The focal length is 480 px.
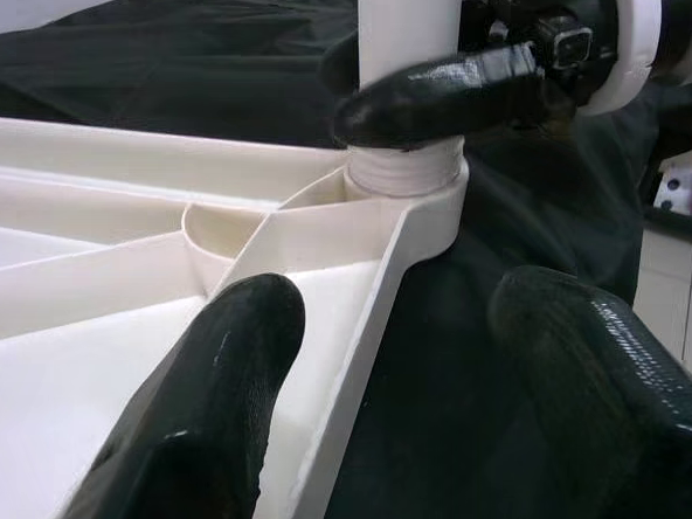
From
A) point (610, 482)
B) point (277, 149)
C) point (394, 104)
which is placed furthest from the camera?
point (277, 149)

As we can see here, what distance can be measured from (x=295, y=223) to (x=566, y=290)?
0.127 metres

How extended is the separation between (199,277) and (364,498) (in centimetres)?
10.4

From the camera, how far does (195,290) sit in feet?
0.639

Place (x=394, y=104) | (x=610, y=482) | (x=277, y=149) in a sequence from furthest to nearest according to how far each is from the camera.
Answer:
1. (x=277, y=149)
2. (x=394, y=104)
3. (x=610, y=482)

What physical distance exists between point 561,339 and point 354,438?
0.107m

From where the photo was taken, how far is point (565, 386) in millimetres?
71

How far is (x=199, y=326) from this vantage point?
0.075 meters

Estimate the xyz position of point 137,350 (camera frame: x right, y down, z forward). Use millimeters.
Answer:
(-78, 34, 178)

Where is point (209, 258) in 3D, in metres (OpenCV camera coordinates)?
(-0.052, 0.000, 0.185)

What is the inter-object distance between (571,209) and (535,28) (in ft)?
0.396

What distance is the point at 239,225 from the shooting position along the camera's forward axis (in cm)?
21.0

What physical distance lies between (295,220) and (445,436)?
0.325ft

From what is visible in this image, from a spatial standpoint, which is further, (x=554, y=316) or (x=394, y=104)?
(x=394, y=104)

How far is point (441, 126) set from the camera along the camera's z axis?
0.155 metres

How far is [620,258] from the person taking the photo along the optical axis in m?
0.227

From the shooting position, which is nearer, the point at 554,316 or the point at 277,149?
the point at 554,316

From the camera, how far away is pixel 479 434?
0.167 meters

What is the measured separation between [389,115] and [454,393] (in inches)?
4.13

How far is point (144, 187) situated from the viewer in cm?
23.3

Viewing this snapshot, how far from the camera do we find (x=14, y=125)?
0.789 feet

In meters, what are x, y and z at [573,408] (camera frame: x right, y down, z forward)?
(0.034, 0.022, 0.068)

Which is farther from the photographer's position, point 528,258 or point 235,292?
point 528,258
